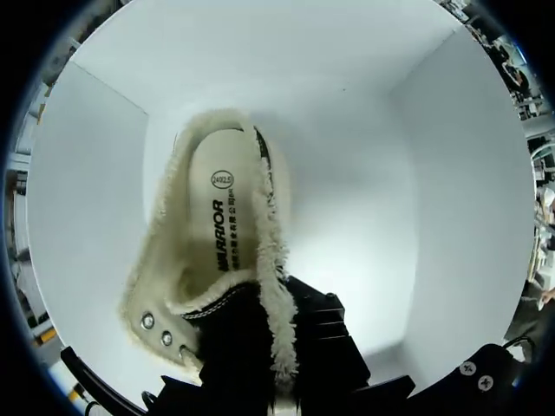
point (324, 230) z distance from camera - 15 centimeters.
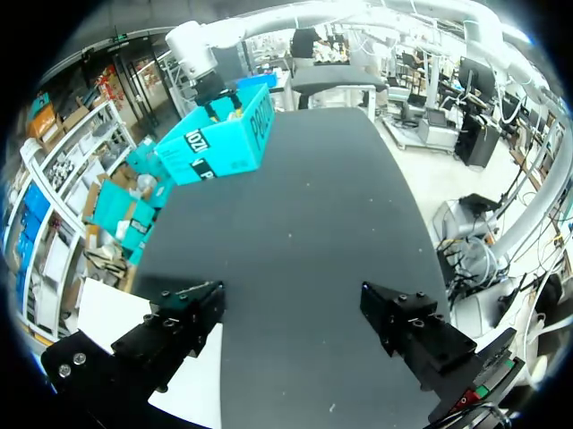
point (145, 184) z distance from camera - 155 centimeters.
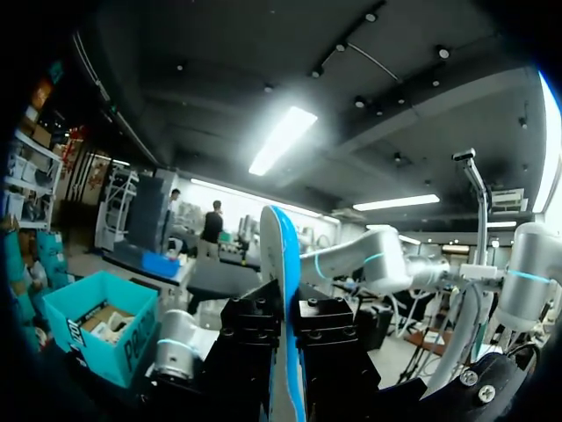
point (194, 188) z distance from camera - 485 centimeters.
